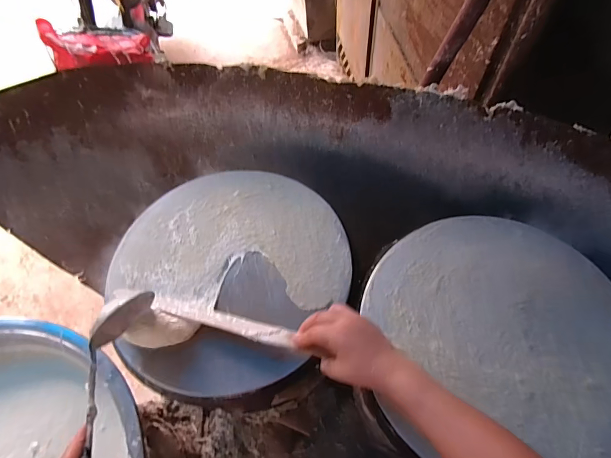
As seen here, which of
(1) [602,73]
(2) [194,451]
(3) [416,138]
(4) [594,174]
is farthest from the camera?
(2) [194,451]

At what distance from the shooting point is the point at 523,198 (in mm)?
676

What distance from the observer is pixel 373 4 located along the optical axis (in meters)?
1.306

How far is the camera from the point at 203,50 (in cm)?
237.3

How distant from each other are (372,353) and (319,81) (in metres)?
0.446

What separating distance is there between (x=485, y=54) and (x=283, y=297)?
1.940 feet

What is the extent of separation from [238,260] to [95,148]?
1.559 feet

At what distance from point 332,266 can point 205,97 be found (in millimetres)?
425

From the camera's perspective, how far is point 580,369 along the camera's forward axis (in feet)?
1.538

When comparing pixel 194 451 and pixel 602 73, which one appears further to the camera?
pixel 194 451

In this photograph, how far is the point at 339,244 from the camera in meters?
0.600

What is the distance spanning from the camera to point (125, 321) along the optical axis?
520mm

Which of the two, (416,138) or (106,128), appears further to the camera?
(106,128)

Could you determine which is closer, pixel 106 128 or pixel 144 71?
pixel 144 71

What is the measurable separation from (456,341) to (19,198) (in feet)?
2.918

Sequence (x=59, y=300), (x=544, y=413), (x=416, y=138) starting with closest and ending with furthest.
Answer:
(x=544, y=413) < (x=416, y=138) < (x=59, y=300)

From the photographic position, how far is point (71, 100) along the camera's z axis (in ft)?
2.357

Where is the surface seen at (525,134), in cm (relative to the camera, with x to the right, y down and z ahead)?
(34.6, -14.9, 56.8)

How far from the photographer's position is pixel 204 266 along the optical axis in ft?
1.918

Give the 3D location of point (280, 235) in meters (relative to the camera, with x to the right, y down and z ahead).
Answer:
(-0.040, 0.010, 0.608)

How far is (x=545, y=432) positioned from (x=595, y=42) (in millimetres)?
1089

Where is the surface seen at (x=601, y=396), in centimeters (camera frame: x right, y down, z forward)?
(37.6, 21.2, 45.4)

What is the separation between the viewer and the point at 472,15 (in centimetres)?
60.2
